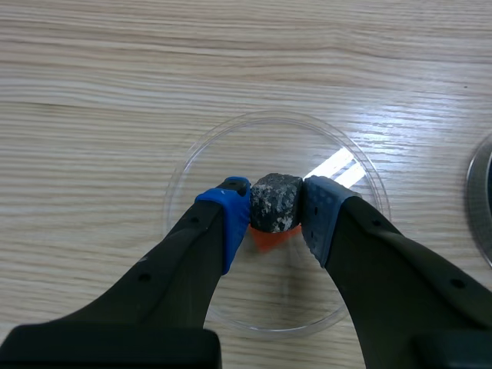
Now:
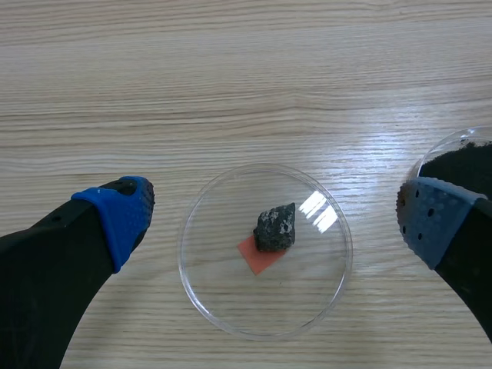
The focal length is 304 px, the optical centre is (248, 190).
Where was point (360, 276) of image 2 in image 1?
hidden
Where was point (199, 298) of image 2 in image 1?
hidden
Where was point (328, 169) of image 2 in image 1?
[369, 134]
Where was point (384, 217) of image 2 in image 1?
[432, 205]
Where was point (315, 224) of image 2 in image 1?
hidden
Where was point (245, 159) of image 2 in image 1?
[262, 108]
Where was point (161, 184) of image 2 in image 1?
[151, 129]
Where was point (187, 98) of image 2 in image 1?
[194, 20]
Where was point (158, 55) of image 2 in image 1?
out of view
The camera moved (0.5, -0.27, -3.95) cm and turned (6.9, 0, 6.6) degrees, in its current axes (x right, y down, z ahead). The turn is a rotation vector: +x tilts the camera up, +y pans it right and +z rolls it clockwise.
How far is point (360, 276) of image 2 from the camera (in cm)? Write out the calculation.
Same point in image 1: hidden, so can't triangulate
Depth by eye ~ 15.9 cm
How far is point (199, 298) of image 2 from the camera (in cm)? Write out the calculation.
Same point in image 1: hidden, so can't triangulate
Depth by eye ~ 15.9 cm
